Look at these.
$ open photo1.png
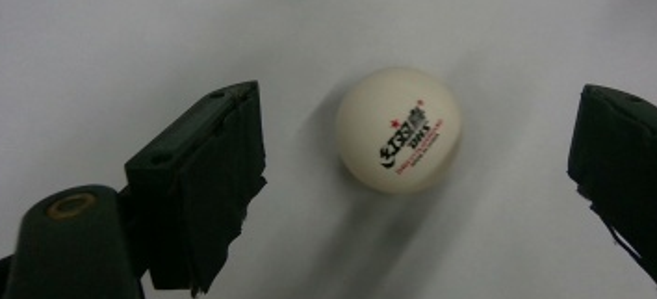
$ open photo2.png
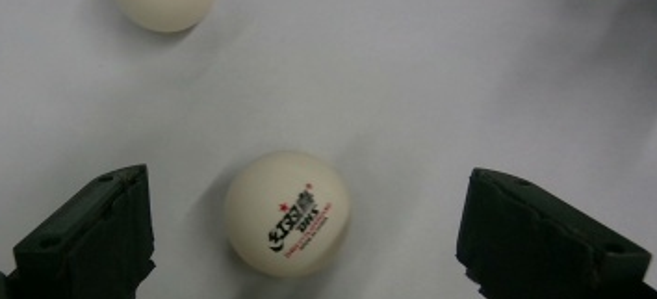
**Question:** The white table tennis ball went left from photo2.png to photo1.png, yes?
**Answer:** no

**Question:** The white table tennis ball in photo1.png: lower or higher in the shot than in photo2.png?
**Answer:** higher

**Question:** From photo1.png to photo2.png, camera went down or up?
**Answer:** up

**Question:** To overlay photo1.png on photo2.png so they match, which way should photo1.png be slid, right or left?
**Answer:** left

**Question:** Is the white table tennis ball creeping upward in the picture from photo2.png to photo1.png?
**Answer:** yes

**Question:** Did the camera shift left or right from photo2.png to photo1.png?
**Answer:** left

